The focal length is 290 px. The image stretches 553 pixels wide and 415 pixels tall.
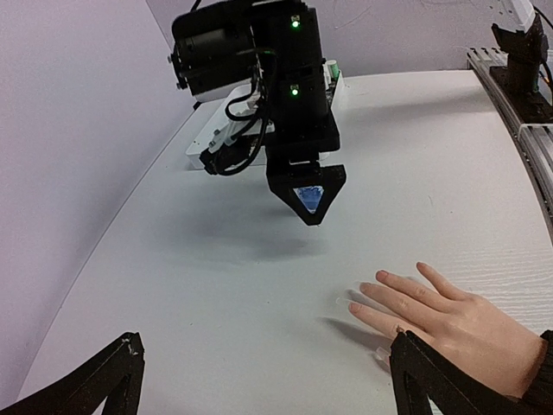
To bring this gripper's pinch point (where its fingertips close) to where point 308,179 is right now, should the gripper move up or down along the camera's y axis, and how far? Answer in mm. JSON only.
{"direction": "up", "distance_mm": 72}

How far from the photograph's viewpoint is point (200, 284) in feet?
1.172

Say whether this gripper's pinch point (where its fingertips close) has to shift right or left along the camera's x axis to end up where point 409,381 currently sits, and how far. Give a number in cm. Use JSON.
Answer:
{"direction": "right", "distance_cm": 4.8}

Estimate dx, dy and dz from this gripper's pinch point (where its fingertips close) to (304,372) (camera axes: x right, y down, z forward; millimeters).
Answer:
(34, 104, 148)

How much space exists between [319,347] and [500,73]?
1.911 ft

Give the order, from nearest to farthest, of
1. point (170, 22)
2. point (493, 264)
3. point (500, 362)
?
1. point (500, 362)
2. point (493, 264)
3. point (170, 22)

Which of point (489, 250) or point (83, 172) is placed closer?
point (489, 250)

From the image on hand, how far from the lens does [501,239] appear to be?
0.249 meters

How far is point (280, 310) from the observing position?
0.296 metres

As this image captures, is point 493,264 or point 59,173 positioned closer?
point 493,264

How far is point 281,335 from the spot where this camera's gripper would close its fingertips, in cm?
20.1

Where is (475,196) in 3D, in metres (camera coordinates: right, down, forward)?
(0.252, -0.007, 0.298)

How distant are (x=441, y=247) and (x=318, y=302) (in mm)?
145

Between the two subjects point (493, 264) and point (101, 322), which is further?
point (101, 322)

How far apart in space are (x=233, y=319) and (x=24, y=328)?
409 millimetres

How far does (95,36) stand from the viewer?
0.495 m

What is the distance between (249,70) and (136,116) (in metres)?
0.521

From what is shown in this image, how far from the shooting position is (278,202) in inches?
16.11

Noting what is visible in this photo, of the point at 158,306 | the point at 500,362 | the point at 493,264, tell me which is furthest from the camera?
the point at 158,306

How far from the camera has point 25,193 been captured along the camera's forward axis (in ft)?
1.286

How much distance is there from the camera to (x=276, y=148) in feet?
0.814

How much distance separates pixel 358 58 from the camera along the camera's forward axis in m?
0.608

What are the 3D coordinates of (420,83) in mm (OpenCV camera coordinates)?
(307, -241, 508)

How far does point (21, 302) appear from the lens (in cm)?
36.7

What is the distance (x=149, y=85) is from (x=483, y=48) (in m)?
0.808

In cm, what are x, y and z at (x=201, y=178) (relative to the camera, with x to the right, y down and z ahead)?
(-12.1, -4.3, 52.2)

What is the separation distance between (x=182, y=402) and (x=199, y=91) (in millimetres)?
301
